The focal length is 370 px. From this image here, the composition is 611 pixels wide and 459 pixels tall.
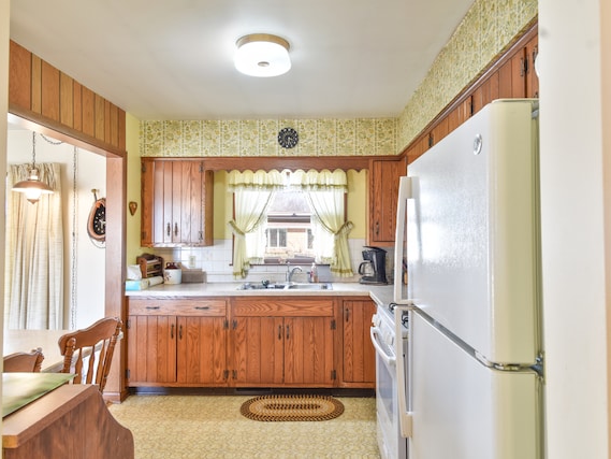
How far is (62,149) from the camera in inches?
154

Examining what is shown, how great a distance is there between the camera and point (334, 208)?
3.89 meters

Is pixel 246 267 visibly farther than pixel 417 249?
Yes

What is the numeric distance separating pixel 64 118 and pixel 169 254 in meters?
1.71

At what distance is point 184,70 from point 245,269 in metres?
2.05

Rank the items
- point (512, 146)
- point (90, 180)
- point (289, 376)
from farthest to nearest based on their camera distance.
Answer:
point (90, 180) > point (289, 376) > point (512, 146)

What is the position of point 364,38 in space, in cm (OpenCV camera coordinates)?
(33, -108, 211)

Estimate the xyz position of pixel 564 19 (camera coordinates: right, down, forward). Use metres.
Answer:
(0.38, -0.30, 0.54)

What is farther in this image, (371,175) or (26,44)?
(371,175)

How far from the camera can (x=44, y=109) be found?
2366mm

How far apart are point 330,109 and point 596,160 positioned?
9.78 feet

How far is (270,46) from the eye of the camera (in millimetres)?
2086

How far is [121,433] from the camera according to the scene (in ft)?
3.60

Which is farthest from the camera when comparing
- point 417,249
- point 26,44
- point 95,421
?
point 26,44

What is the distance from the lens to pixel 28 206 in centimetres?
385

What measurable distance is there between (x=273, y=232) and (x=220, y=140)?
1085mm

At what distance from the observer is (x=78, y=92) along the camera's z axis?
8.94ft

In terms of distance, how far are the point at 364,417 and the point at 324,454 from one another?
0.58m

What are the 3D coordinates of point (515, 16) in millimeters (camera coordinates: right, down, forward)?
(815, -824, 1455)

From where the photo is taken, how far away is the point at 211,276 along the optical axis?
154 inches

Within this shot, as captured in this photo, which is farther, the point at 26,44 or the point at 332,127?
the point at 332,127

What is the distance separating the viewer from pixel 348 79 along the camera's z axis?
105 inches

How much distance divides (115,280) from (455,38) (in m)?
3.15
